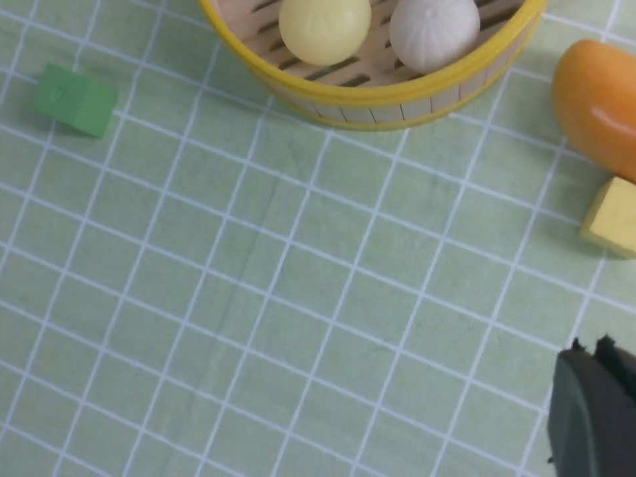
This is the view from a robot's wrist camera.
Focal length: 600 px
Compare the depth of pixel x=419, y=236 and pixel x=58, y=244. Which is farther?
Pixel x=58, y=244.
Compare the depth of pixel x=75, y=63 and pixel x=512, y=152. Which is farther?
Pixel x=75, y=63.
Estimate depth: pixel x=309, y=234. Use inches.
About 16.5 in.
please estimate depth for pixel x=378, y=180
Use inches.
About 16.1 in.
Is distance camera to pixel x=430, y=442 smaller than 10 in?
Nope.
Give an estimate of the distance between pixel x=378, y=180 and pixel x=58, y=244. Use inches.
About 9.7 in.
